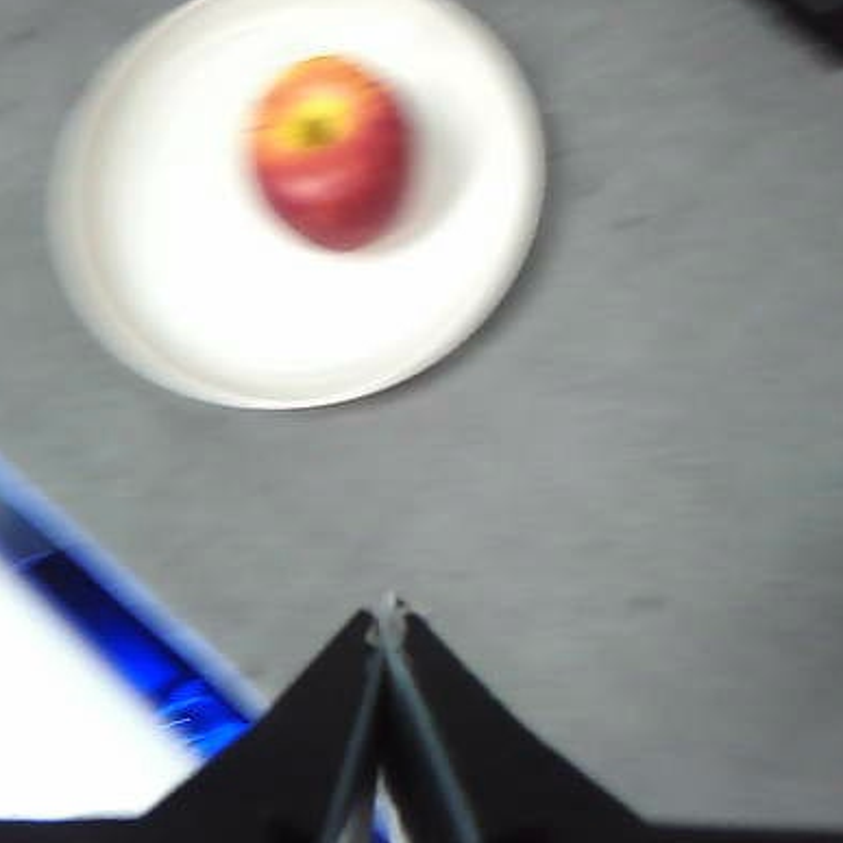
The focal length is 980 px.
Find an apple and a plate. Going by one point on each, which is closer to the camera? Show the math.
Apple: at (332, 151), depth ≈ 37.8 cm
Plate: at (186, 251), depth ≈ 43.5 cm
Depths: 37.8 < 43.5
Closer to the camera: apple
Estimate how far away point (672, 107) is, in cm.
44.3
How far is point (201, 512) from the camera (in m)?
0.41
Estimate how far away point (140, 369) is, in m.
0.43
